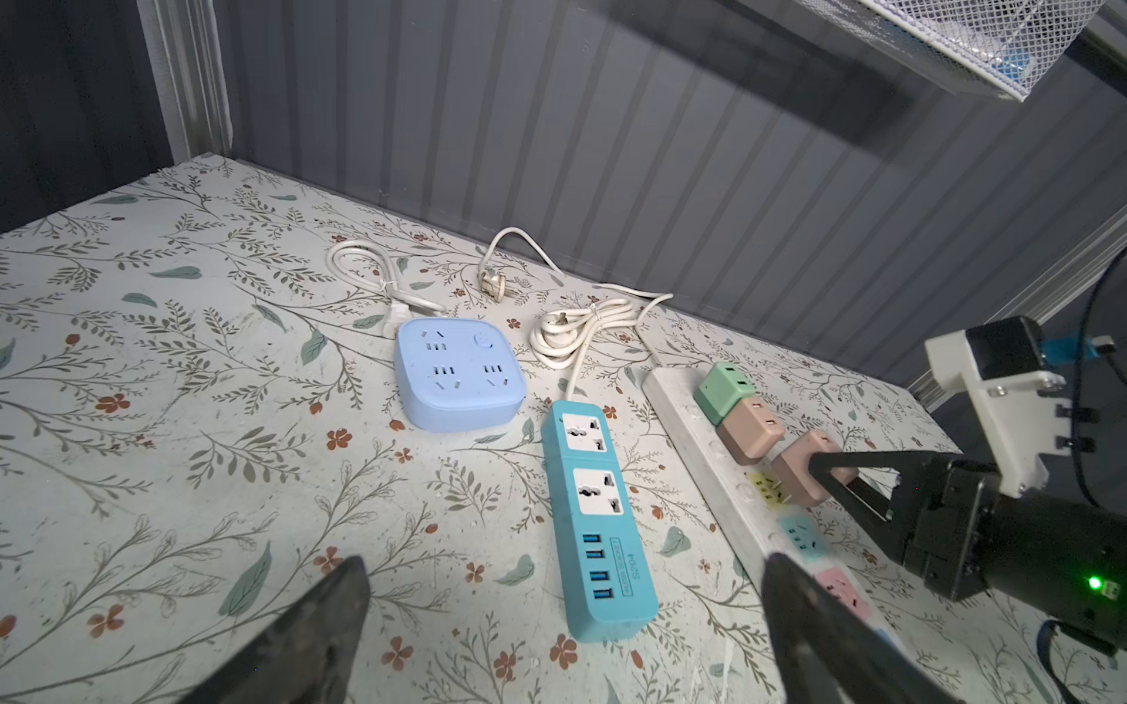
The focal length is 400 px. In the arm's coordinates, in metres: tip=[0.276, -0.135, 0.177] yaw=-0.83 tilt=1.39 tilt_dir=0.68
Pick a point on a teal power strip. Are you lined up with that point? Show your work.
Teal power strip: at (604, 570)
Where the gripper would land if lowered vertically: below the image
Gap right in the image ≈ 0.077 m
Gap up in the image ≈ 0.074 m
Image right, in the arm's axes = (cos(yaw), sin(yaw)) = (cos(-0.83), sin(-0.83)) = (0.675, -0.738)
Image up, in the arm's axes = (-sin(yaw), cos(yaw)) = (0.738, 0.675)
Move = gap right * image right + gap up * image up = 0.077 * (0.675, -0.738) + 0.074 * (0.738, 0.675) = (0.107, -0.007) m
Goal = tip + move = (0.276, -0.135) + (0.107, -0.007) = (0.383, -0.142) m
Distance to move = sqrt(0.107^2 + (-0.007)^2) = 0.107 m
Lined up (within 0.02 m)? 0.107 >= 0.02, so no
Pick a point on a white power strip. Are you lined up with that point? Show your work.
White power strip: at (765, 526)
Where the gripper would land if lowered vertically: below the image
Gap right in the image ≈ 0.223 m
Gap up in the image ≈ 0.127 m
Image right, in the arm's axes = (cos(yaw), sin(yaw)) = (cos(-0.83), sin(-0.83)) = (0.675, -0.738)
Image up, in the arm's axes = (-sin(yaw), cos(yaw)) = (0.738, 0.675)
Move = gap right * image right + gap up * image up = 0.223 * (0.675, -0.738) + 0.127 * (0.738, 0.675) = (0.244, -0.079) m
Goal = tip + move = (0.276, -0.135) + (0.244, -0.079) = (0.520, -0.214) m
Distance to move = sqrt(0.244^2 + (-0.079)^2) = 0.256 m
Lined up (within 0.02 m)? 0.256 >= 0.02, so no
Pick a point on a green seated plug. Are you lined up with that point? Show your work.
Green seated plug: at (725, 387)
Where the gripper would land if lowered vertically: below the image
Gap right in the image ≈ 0.200 m
Gap up in the image ≈ 0.232 m
Image right, in the arm's axes = (cos(yaw), sin(yaw)) = (cos(-0.83), sin(-0.83)) = (0.675, -0.738)
Image up, in the arm's axes = (-sin(yaw), cos(yaw)) = (0.738, 0.675)
Move = gap right * image right + gap up * image up = 0.200 * (0.675, -0.738) + 0.232 * (0.738, 0.675) = (0.306, 0.009) m
Goal = tip + move = (0.276, -0.135) + (0.306, 0.009) = (0.582, -0.126) m
Distance to move = sqrt(0.306^2 + 0.009^2) = 0.306 m
Lined up (within 0.02 m)? 0.306 >= 0.02, so no
